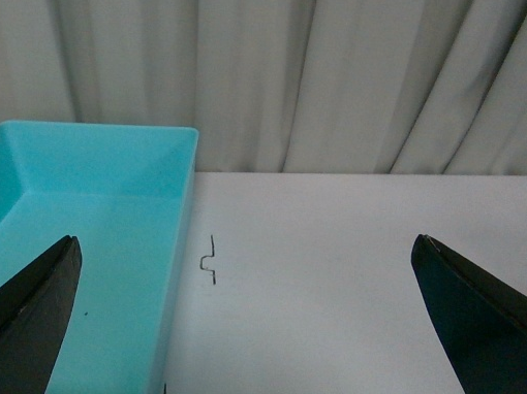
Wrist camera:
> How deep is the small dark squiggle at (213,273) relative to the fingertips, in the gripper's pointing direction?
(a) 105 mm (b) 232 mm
b
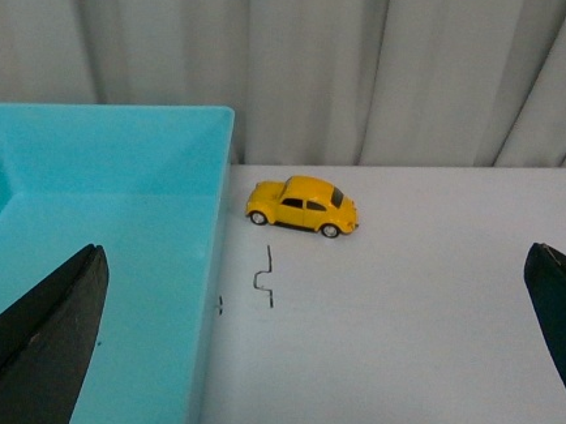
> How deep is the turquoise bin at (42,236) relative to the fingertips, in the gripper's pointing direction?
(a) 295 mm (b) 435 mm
a
